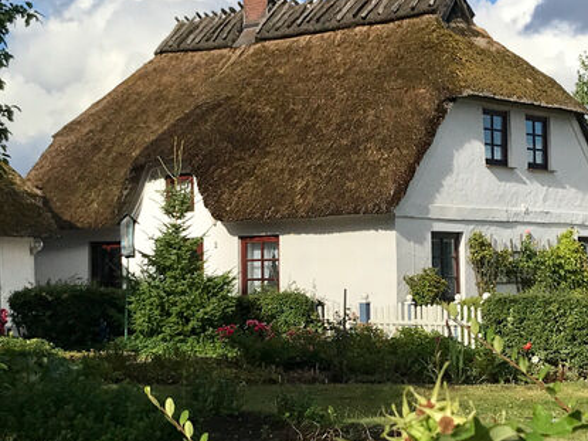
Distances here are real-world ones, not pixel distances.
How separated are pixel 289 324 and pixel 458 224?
431cm

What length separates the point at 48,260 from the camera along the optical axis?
90.5 feet

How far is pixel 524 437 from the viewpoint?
1442mm

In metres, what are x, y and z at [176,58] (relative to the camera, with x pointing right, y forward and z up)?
(-3.17, 30.39, 4.36)

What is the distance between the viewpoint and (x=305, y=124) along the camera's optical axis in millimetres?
23808

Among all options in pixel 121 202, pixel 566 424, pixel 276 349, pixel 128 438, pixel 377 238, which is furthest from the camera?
pixel 121 202

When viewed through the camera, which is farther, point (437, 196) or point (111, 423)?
point (437, 196)

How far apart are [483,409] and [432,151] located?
10.8 meters

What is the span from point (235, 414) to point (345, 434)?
4.68ft

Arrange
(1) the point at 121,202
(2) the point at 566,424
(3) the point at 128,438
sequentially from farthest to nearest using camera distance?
(1) the point at 121,202 > (3) the point at 128,438 > (2) the point at 566,424

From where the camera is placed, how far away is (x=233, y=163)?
23947 millimetres

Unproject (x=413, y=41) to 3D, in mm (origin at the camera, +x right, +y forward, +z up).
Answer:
(2604, 24581, 3902)

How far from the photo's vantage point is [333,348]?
1739 centimetres

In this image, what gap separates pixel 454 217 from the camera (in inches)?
896

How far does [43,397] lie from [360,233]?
12258 mm

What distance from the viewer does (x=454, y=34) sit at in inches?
987

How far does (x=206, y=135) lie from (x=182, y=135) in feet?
2.41

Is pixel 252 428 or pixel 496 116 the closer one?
pixel 252 428

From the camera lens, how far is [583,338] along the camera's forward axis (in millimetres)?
17404

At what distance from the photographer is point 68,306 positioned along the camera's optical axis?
74.6 feet

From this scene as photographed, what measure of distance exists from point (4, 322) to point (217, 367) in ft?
21.4

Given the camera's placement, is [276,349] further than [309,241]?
No

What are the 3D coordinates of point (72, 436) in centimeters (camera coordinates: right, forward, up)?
(-191, 975, -186)
